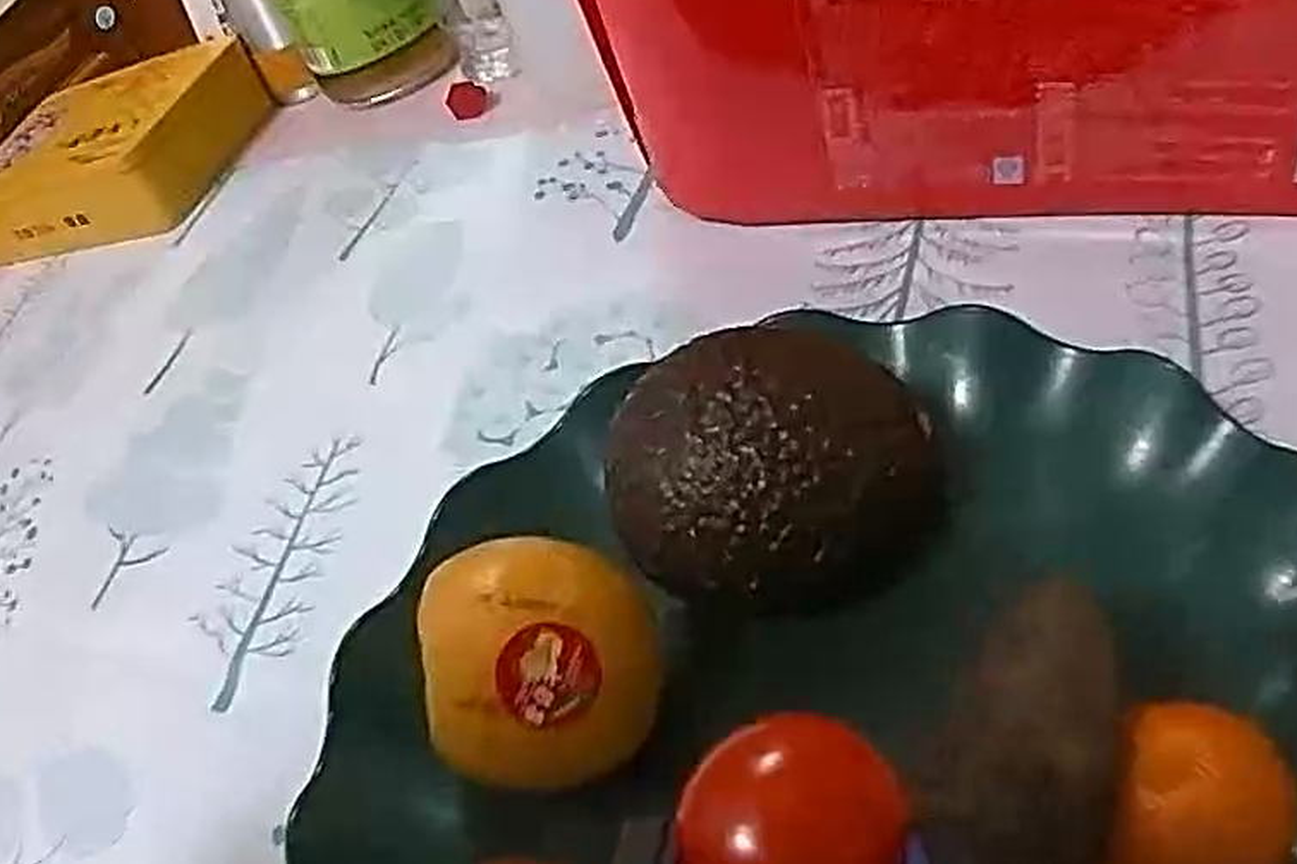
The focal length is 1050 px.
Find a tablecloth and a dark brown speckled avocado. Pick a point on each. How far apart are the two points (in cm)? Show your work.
Tablecloth: pixel (133, 492), depth ≈ 31.6 cm
Dark brown speckled avocado: pixel (768, 474), depth ≈ 20.2 cm
Difference across the image ≈ 22.6 cm
Depth difference = 31.6 - 20.2 = 11.4 cm
Distance = sqrt(difference across the image^2 + depth difference^2) = sqrt(22.6^2 + 11.4^2) = 25.3 cm
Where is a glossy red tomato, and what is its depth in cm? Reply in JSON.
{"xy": [794, 827], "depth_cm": 11.0}
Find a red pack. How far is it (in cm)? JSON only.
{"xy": [1060, 28], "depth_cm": 23.7}
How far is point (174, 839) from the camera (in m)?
0.240
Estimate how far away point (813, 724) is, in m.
0.120
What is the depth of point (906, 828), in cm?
11.8
